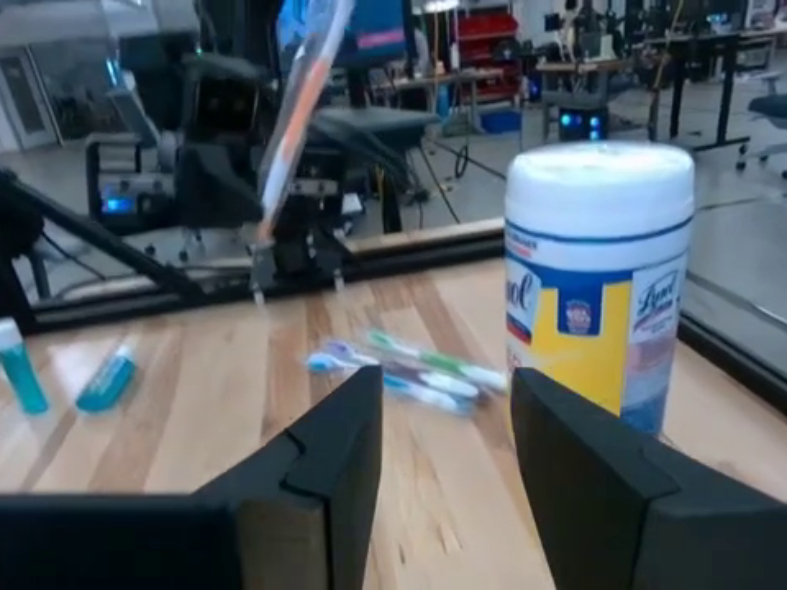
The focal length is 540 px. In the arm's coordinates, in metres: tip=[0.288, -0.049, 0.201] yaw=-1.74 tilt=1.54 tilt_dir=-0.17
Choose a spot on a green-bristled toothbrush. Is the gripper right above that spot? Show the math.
Green-bristled toothbrush: at (486, 377)
Spot straight below the gripper: below the picture
Error right in the picture ≈ 0.048 m
Error up in the picture ≈ 0.320 m
Picture right, in the arm's axes = (cos(yaw), sin(yaw)) = (cos(-1.74), sin(-1.74)) = (-0.168, -0.986)
Picture up, in the arm's axes = (-sin(yaw), cos(yaw)) = (0.986, -0.168)
Move = error right × picture right + error up × picture up = 0.048 × (-0.168, -0.986) + 0.320 × (0.986, -0.168) = (0.307, -0.101) m
New position = tip + move = (0.288, -0.049) + (0.307, -0.101) = (0.595, -0.150) m
Length of the move = √(0.307² + (-0.101)²) = 0.323 m
Lined up (within 0.02 m)? 0.323 ≥ 0.02, so no
